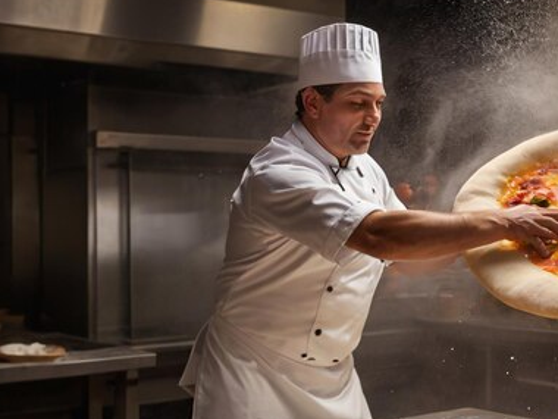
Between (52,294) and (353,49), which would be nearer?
(353,49)

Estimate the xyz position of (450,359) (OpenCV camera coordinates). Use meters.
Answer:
(0.94, 0.82, 4.65)

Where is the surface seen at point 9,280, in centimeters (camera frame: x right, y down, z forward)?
(-139, 36, 450)

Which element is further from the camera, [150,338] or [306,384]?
[150,338]

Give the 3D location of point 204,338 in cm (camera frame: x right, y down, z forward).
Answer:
(-21, 37, 244)

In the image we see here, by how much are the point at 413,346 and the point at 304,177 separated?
2686mm

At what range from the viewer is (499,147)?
154 inches

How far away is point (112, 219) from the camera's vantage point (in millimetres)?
4163

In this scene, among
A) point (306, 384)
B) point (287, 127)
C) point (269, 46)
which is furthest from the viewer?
point (287, 127)

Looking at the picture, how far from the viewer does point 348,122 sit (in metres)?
2.23

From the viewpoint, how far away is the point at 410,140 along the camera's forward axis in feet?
14.0

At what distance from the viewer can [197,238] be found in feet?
14.4

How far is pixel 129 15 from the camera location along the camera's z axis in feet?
11.3

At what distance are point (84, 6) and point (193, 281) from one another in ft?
5.02

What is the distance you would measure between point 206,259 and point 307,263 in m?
2.23

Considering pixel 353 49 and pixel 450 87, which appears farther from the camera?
pixel 450 87

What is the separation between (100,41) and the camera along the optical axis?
3449mm

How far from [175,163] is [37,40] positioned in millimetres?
1063

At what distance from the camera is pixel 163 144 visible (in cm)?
407

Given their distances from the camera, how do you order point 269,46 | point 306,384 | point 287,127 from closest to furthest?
point 306,384 → point 269,46 → point 287,127

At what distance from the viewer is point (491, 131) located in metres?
3.91

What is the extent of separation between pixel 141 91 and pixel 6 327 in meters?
1.32

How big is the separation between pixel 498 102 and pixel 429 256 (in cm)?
198
